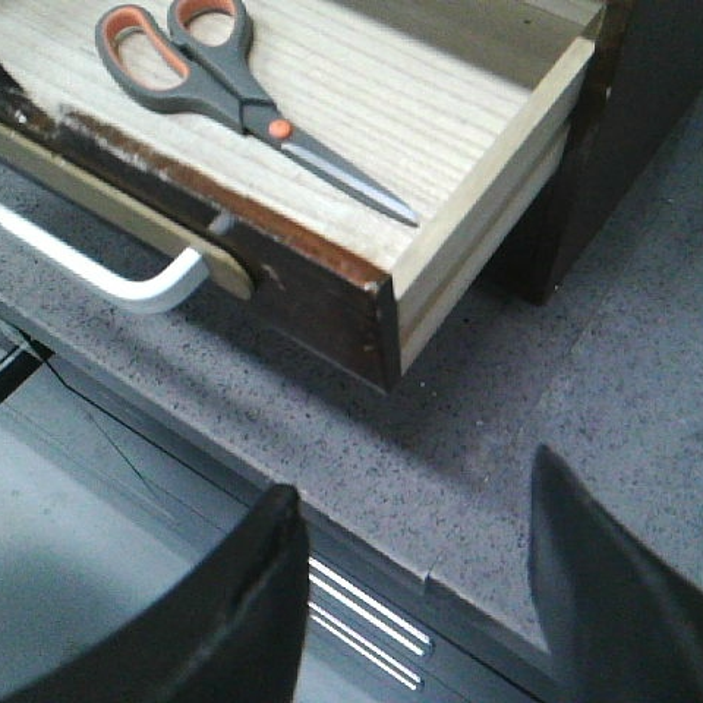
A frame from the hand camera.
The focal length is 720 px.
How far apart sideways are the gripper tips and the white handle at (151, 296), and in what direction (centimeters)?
9.6 centimeters to the left.
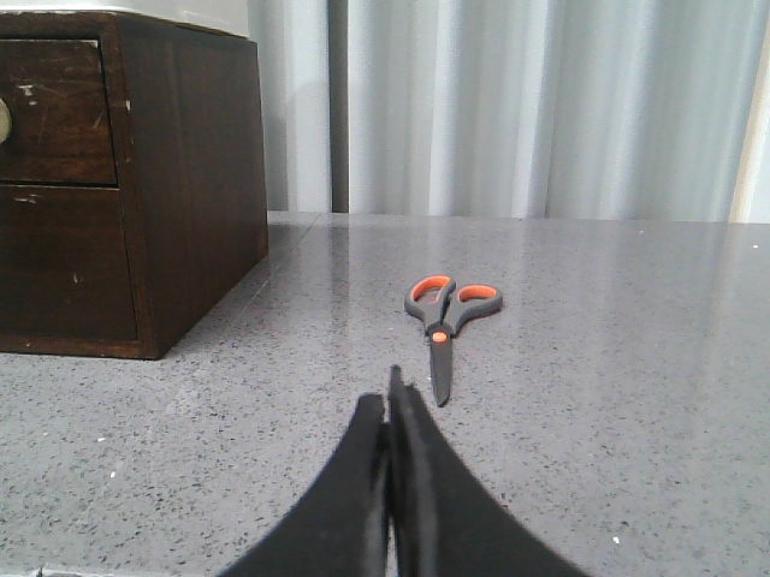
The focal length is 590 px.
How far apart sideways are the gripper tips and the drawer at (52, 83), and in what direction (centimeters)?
18.5 centimeters to the left.
